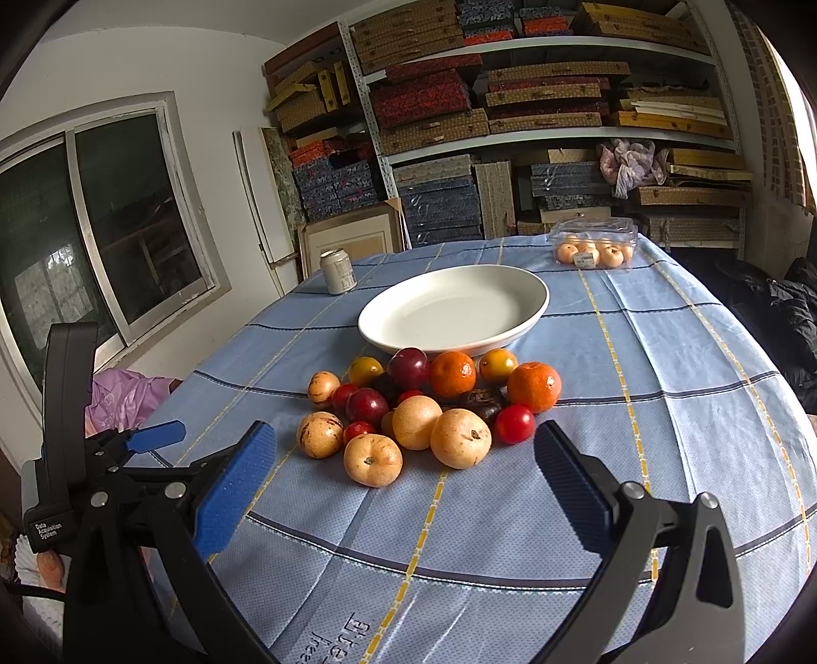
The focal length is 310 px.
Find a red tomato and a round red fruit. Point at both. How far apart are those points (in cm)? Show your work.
Red tomato: at (514, 425), depth: about 22.4 cm
Round red fruit: at (409, 367), depth: about 28.1 cm
Gap across the image: about 9.0 cm
Depth gap = 28.1 - 22.4 = 5.7 cm
Distance = sqrt(gap across the image^2 + depth gap^2) = sqrt(9.0^2 + 5.7^2) = 10.7 cm
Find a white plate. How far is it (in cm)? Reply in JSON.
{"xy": [472, 310], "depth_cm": 43.6}
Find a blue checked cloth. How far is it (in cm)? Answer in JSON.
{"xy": [438, 566], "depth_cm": 16.0}
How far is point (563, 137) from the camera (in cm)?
104.2
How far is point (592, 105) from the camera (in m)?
0.93
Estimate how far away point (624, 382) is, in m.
0.25
